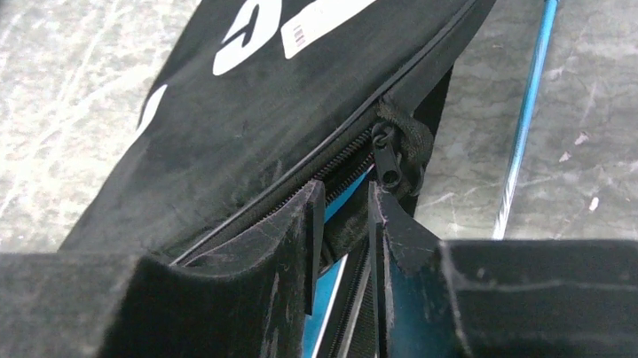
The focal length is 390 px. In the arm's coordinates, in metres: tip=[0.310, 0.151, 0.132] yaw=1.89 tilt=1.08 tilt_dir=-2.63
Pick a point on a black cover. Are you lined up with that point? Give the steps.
Black cover: pixel (216, 162)
Where the gripper would land, going straight down: (414, 200)
Gap right in the image ≈ -0.071 m
Gap up in the image ≈ 0.015 m
Image right, in the arm's axes = (cos(yaw), sin(yaw)) = (cos(1.89), sin(1.89)) = (-0.314, 0.949)
Image up, in the arm's axes = (-sin(yaw), cos(yaw)) = (-0.949, -0.314)
Move = gap right · image right + gap up · image up = -0.071 · (-0.314, 0.949) + 0.015 · (-0.949, -0.314) = (0.008, -0.072) m
New position = tip + move = (0.310, 0.151) + (0.008, -0.072) = (0.318, 0.079) m
Length of the move = √(0.008² + (-0.072)²) = 0.072 m
Lined up (within 0.02 m)? 0.072 ≥ 0.02, so no
